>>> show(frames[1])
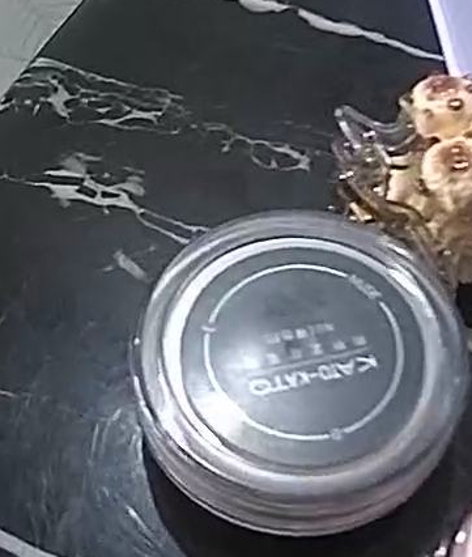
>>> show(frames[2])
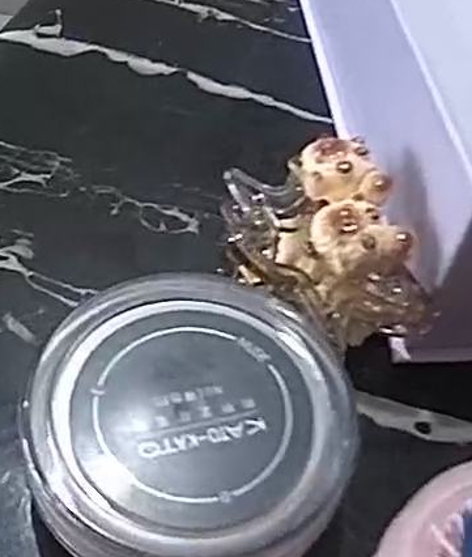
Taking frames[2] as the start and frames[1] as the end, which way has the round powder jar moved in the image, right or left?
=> right
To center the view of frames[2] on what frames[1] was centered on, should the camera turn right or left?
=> left
